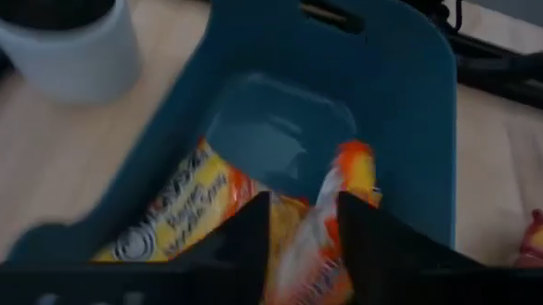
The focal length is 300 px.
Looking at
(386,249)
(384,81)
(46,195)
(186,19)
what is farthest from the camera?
(186,19)

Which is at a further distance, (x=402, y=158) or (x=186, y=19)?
(x=186, y=19)

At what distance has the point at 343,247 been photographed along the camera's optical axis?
0.096m

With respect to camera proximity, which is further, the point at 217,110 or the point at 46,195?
the point at 217,110

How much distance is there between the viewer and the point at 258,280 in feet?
0.258

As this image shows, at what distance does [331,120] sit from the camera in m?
0.307

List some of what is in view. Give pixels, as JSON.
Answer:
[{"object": "orange-yellow noodle packet", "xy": [328, 229]}]

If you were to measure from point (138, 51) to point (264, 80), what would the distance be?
4.82 inches

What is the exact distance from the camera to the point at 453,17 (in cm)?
38.8

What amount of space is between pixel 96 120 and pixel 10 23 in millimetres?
86

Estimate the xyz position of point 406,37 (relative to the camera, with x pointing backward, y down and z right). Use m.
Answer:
(-0.237, -0.092, 0.108)

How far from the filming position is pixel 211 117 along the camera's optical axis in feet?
0.919

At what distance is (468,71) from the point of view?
1.189 ft

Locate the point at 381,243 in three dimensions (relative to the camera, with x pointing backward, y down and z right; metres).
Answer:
(-0.069, 0.021, 0.026)

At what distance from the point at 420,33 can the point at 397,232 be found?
0.207m

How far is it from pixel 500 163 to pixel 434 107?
0.199 m

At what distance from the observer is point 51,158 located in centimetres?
24.5

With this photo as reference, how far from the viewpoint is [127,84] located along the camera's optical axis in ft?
0.928
